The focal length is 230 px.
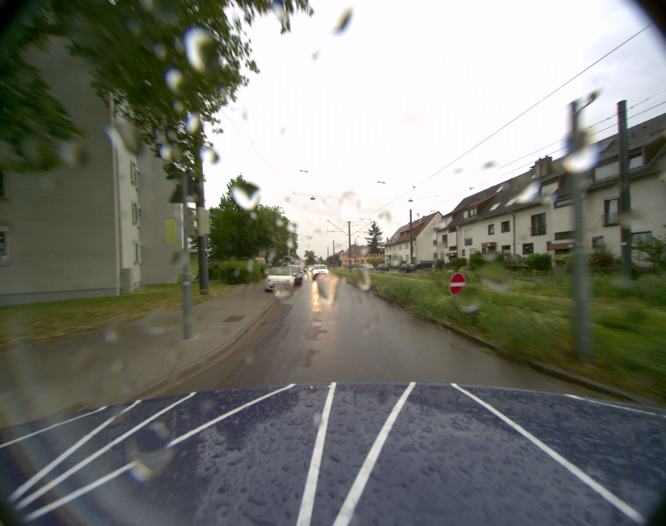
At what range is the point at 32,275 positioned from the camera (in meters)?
10.0

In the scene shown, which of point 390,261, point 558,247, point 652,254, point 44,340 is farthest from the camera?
point 390,261

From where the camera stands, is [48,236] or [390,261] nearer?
[48,236]

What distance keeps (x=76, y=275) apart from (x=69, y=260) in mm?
726

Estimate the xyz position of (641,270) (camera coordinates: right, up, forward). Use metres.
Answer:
(18.38, -0.28, 14.00)

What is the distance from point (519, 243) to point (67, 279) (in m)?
35.1

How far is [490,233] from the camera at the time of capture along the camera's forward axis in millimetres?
29091

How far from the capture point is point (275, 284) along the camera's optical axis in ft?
44.2

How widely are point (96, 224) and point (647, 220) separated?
32.3 meters

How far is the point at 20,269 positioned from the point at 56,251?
130 cm

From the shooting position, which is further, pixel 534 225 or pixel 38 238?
pixel 534 225

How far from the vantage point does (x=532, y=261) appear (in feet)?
72.0

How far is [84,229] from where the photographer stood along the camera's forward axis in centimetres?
1085

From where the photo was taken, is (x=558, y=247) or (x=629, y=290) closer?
(x=629, y=290)

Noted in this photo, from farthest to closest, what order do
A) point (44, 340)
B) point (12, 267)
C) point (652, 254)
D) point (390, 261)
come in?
point (390, 261) → point (652, 254) → point (12, 267) → point (44, 340)

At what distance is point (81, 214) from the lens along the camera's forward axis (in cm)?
1079

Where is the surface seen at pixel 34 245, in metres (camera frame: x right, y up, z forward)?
(-12.88, 0.88, 10.05)

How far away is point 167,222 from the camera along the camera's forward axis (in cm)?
1803

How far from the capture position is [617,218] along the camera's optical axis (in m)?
17.0

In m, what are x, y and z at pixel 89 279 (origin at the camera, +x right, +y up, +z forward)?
(-11.45, -0.66, 10.92)

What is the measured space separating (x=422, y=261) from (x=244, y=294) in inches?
1479

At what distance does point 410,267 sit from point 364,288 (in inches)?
922

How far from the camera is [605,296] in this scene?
836 cm
